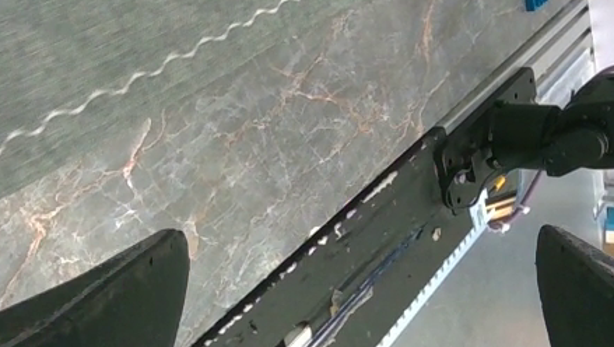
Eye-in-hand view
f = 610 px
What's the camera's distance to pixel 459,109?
545 mm.

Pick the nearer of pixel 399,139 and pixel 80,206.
Pixel 80,206.

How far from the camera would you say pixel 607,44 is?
769 mm.

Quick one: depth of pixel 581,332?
108 mm.

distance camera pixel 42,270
291 mm.

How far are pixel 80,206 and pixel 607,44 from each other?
718 mm.

